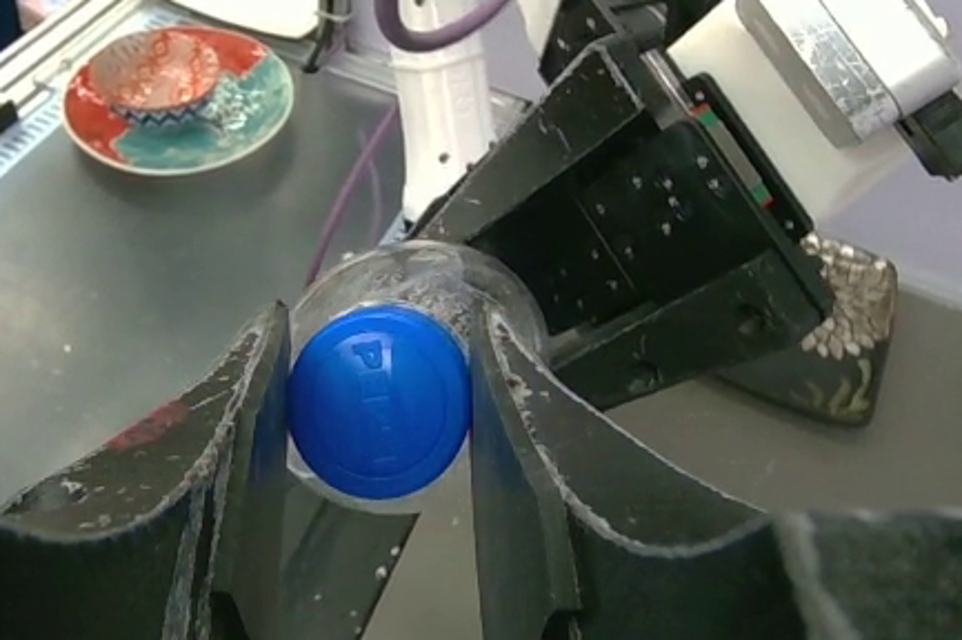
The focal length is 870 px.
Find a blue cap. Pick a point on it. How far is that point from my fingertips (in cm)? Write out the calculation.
Where the fingertips would meet: pixel (386, 328), depth ≈ 14.9 cm
Blue cap: pixel (381, 403), depth ≈ 13.4 cm
Forward = object depth - fingertip depth = 13.4 - 14.9 = -1.5 cm
Right of the fingertips ≈ -0.1 cm
Down from the fingertips ≈ 1.0 cm
Straight-line distance = sqrt(forward^2 + right^2 + down^2) = sqrt((-1.5)^2 + (-0.1)^2 + 1.0^2) = 1.8 cm
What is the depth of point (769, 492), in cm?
62.5
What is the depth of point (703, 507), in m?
0.07
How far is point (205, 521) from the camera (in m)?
0.08
